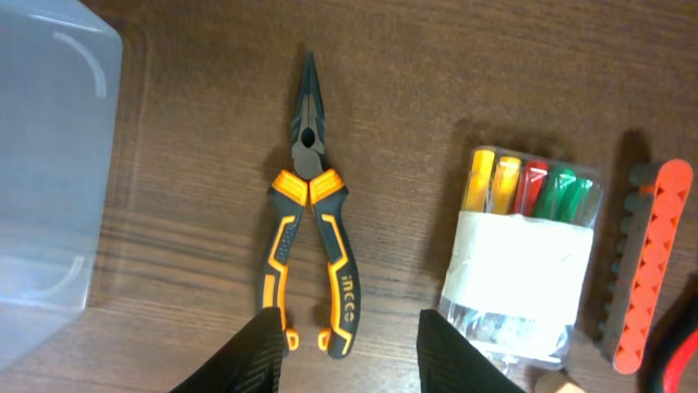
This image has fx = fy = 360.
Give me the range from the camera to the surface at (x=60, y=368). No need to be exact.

20 cm

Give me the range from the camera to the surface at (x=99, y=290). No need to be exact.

20 cm

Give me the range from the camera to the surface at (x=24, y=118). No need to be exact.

19 cm

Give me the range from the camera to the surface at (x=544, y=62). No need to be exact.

20 cm

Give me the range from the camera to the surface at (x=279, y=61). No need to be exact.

20 cm

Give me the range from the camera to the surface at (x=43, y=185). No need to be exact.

19 cm

